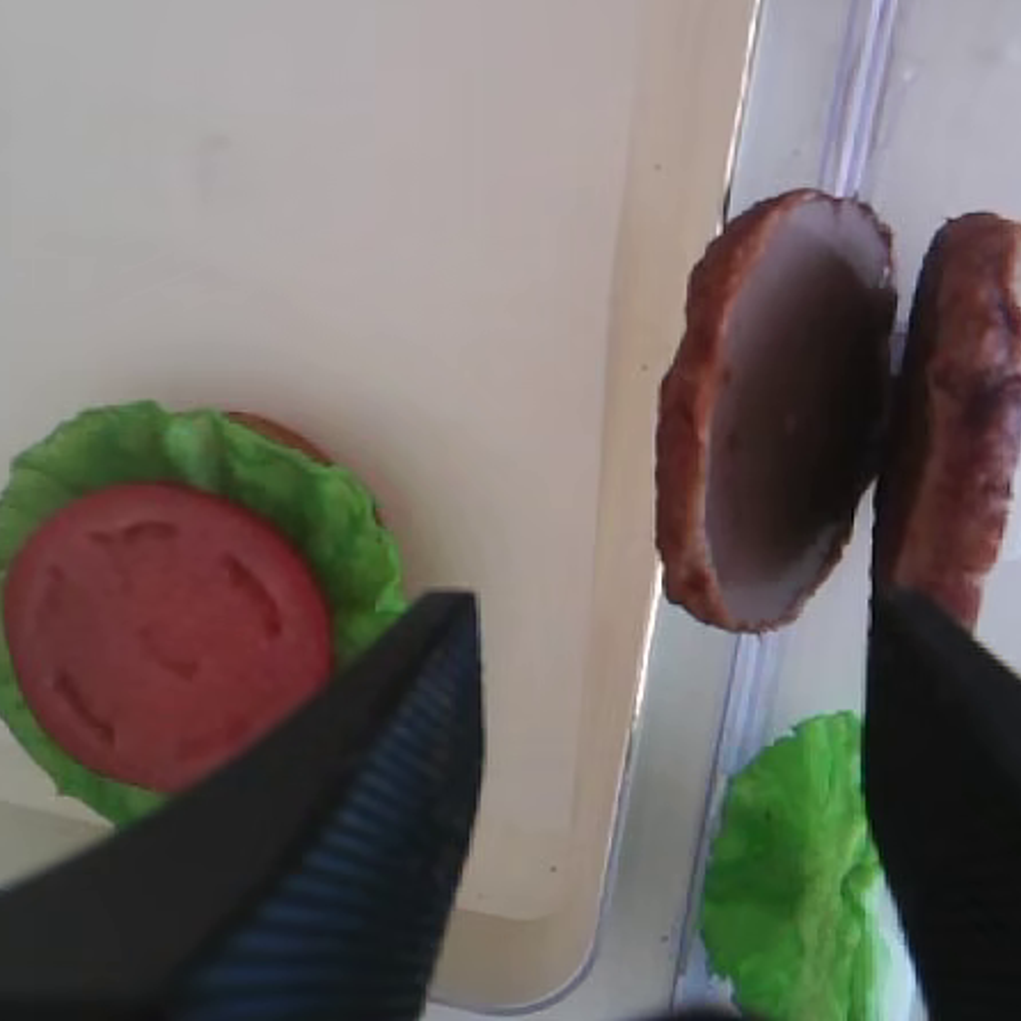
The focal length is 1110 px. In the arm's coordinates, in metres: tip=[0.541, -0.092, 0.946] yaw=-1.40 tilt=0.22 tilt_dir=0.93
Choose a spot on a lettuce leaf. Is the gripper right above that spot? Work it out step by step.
Lettuce leaf: pixel (136, 442)
Spot straight below the gripper: (737, 477)
Error right in the picture ≈ -0.151 m
Error up in the picture ≈ -0.012 m, ignoring height (the point only appears above the landing spot because of the viewpoint)
Picture right, in the arm's axes = (cos(yaw), sin(yaw)) = (cos(-1.40), sin(-1.40)) = (0.170, -0.985)
Picture up, in the arm's axes = (-sin(yaw), cos(yaw)) = (0.985, 0.170)
Move = error right * picture right + error up * picture up = -0.151 * (0.170, -0.985) + (-0.012) * (0.985, 0.170) = (-0.037, 0.147) m
Goal = tip + move = (0.541, -0.092) + (-0.037, 0.147) = (0.504, 0.055) m
Length of the move = sqrt((-0.037)^2 + 0.147^2) = 0.152 m
Lined up (within 0.02 m)? 0.152 >= 0.02, so no
